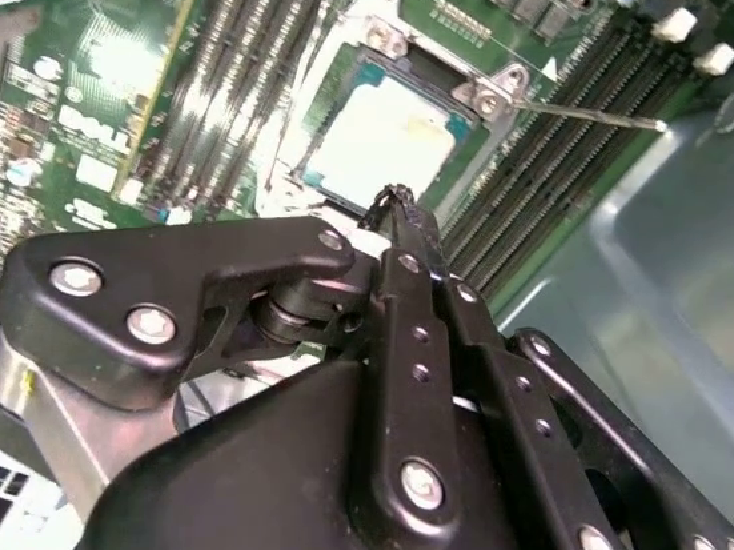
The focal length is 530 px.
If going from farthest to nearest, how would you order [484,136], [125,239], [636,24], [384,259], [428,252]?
[484,136] > [636,24] > [428,252] > [384,259] > [125,239]

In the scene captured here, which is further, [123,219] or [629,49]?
[123,219]

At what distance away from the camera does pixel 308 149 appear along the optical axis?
20.4 cm

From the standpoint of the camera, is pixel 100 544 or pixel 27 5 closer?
pixel 100 544

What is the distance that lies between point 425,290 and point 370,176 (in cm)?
10.1

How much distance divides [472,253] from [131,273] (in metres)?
0.175

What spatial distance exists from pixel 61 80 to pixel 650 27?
0.208 m

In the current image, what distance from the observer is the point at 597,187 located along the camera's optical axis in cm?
21.7

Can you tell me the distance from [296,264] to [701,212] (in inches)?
6.00

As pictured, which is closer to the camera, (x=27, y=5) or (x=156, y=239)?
(x=156, y=239)

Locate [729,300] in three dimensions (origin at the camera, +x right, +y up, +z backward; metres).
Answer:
(0.109, -0.008, -0.158)

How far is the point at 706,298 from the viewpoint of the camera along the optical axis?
0.540 ft

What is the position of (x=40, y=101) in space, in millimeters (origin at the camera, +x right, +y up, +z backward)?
(-123, 65, -195)

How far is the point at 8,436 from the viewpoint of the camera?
8.1 cm

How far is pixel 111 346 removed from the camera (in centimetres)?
6.6

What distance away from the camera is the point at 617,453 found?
0.104 m

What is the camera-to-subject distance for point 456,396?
10.8 centimetres

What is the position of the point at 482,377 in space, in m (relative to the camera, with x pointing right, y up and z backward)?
(0.022, -0.019, -0.100)

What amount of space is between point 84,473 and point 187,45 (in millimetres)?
145

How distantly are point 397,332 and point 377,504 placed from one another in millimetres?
36

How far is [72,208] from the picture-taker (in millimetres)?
220

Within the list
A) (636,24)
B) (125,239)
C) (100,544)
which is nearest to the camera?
(100,544)

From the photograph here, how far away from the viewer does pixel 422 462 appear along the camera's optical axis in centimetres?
6.8
